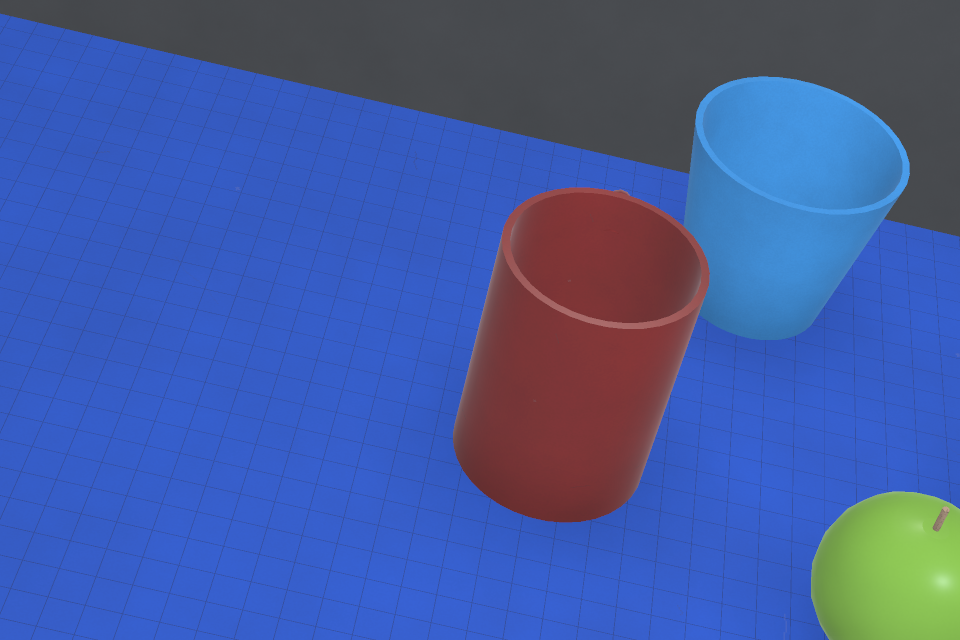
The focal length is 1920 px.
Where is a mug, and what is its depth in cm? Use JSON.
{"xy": [570, 373], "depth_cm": 66.6}
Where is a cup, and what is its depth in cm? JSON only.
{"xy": [793, 162], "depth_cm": 83.3}
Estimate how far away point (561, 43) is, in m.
1.080
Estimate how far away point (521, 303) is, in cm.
66.2
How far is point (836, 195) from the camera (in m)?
0.827
